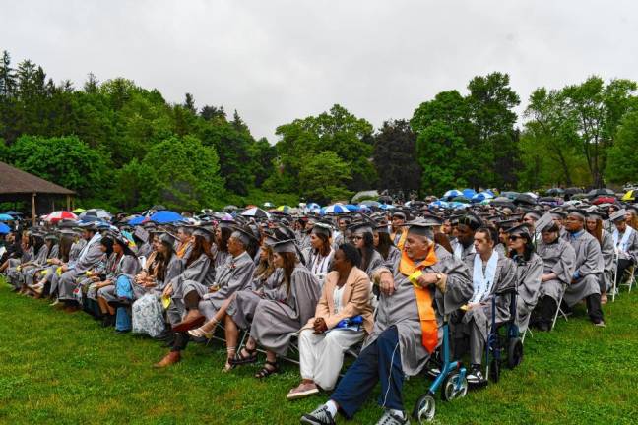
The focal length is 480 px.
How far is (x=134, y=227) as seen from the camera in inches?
550

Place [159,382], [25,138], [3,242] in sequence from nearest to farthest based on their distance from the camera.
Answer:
1. [159,382]
2. [3,242]
3. [25,138]

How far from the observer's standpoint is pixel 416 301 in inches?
179

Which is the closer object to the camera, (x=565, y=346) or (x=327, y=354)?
(x=327, y=354)

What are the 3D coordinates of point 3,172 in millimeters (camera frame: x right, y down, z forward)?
(-19719, -2492, 29859)

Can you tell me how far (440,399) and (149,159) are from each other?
35395 millimetres

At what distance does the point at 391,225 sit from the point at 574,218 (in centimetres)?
407

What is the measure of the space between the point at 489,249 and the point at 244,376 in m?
3.28

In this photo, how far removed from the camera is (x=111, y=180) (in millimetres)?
40969

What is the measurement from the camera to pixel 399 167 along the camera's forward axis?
156ft

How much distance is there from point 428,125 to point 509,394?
44.2 m

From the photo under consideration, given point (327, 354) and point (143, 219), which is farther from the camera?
point (143, 219)

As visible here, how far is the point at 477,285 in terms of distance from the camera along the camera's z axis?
5.84 m

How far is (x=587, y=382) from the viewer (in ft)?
16.8

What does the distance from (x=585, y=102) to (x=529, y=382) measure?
155 ft

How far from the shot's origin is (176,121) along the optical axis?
57250 mm

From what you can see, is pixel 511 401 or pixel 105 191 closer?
pixel 511 401

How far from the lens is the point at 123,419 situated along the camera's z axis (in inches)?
182

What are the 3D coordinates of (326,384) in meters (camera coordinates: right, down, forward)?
(0.07, 1.73, 4.80)

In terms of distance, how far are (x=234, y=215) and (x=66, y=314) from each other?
7718 mm

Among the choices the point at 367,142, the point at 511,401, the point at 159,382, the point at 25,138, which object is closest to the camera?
the point at 511,401

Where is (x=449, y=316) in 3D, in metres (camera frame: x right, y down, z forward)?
(1.32, 1.05, 4.84)

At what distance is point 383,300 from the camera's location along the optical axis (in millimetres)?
4785
